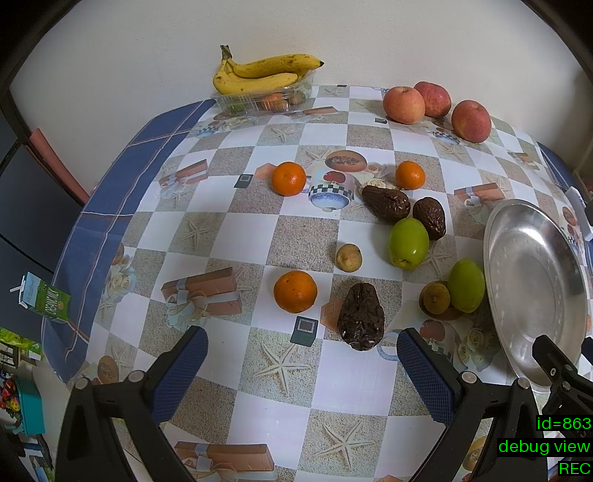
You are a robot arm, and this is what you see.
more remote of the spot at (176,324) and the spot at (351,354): The spot at (176,324)
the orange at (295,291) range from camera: 173 mm
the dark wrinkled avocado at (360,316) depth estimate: 156 mm
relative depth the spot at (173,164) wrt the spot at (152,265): 81 mm
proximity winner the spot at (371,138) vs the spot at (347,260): The spot at (347,260)
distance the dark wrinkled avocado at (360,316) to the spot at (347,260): 52 mm
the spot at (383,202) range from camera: 205 mm
